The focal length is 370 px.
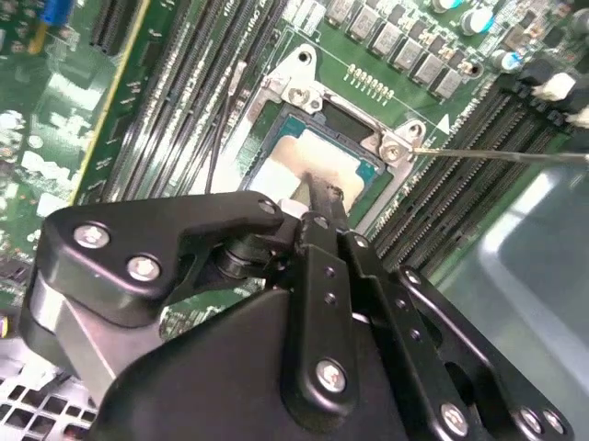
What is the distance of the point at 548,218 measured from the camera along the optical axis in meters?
0.16

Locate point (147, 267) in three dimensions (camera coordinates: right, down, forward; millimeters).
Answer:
(-27, 9, 68)

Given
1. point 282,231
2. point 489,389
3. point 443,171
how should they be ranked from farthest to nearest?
point 443,171 > point 282,231 > point 489,389

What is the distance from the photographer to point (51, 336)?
0.238 feet

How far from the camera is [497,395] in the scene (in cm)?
8.7

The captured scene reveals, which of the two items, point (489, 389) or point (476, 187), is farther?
point (476, 187)

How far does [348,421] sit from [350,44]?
13.3 cm

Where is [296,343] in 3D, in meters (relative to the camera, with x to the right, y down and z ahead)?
(0.001, 0.023, 0.067)

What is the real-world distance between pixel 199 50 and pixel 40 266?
107 millimetres

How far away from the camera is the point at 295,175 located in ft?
0.52

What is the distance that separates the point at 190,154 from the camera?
0.16 meters

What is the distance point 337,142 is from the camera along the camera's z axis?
0.514 feet

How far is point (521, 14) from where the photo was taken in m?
0.14

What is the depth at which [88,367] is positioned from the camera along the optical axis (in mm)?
63

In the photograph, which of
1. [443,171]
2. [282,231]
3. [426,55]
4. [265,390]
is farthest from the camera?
[443,171]

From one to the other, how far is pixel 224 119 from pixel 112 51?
0.05 m

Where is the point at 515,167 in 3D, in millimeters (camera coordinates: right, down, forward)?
(103, -24, 167)

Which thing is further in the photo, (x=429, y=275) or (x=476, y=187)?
(x=429, y=275)

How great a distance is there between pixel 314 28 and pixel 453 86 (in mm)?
61

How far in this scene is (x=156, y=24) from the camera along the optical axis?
123mm

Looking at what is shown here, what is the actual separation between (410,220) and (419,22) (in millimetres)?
87

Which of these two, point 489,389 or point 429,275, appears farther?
point 429,275
